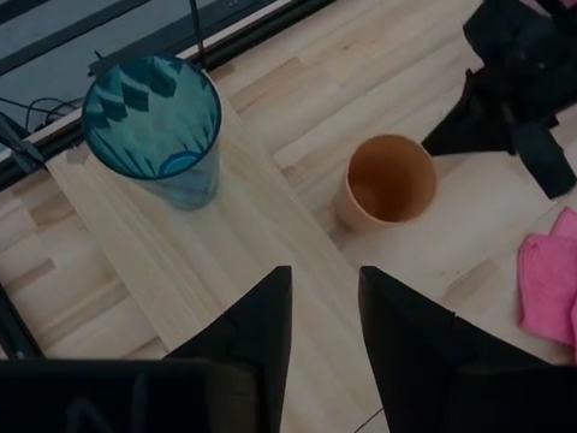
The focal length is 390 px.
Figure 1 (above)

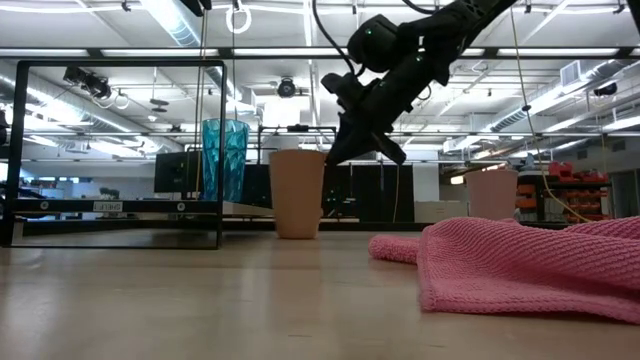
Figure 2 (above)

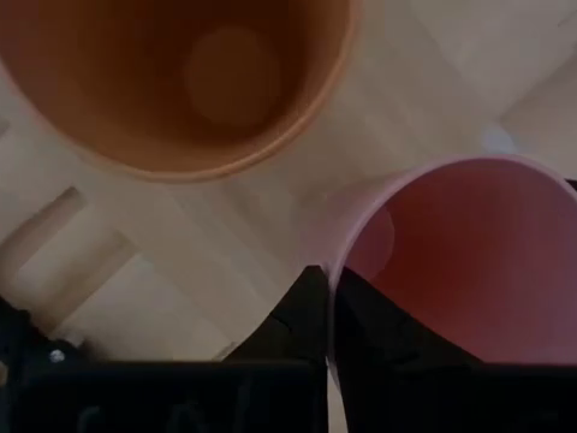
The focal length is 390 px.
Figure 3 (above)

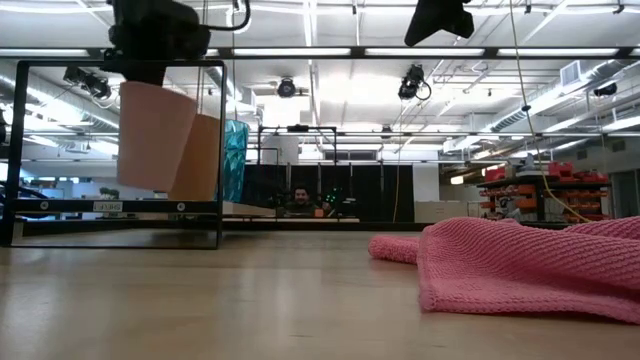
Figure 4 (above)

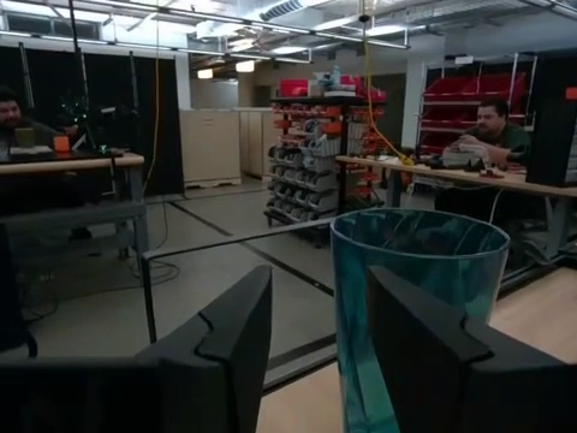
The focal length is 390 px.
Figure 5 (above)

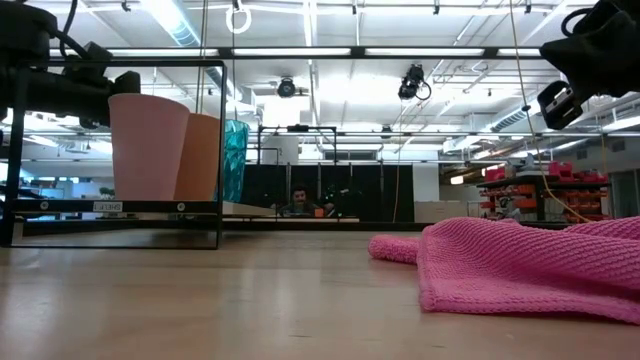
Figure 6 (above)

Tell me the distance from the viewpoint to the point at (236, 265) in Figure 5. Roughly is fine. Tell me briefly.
The point at (236, 265) in Figure 5 sits about 265 centimeters away.
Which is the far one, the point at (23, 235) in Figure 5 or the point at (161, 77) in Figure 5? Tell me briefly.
The point at (161, 77) in Figure 5, I'd say.
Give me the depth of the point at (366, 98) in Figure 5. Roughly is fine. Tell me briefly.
It's roughly 290 centimeters from the lens.
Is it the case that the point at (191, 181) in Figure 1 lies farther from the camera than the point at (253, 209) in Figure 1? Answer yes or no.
No.
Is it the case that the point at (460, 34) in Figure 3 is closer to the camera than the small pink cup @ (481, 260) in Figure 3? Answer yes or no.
No.
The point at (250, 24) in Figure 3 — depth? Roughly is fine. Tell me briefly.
It's 20 centimeters away.
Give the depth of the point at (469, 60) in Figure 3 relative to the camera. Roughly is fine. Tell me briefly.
Roughly 25 centimeters from the viewpoint.
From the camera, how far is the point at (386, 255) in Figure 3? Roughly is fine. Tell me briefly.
The depth is 21 centimeters.
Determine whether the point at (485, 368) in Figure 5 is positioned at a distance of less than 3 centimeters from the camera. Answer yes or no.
No.
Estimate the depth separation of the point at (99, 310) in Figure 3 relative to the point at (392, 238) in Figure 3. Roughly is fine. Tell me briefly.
The point at (99, 310) in Figure 3 is 7 centimeters farther back.
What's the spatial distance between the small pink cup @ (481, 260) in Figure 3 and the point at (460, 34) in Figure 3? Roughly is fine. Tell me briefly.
Approximately 17 centimeters.
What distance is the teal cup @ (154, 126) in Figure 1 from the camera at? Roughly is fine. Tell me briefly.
That's 34 centimeters.
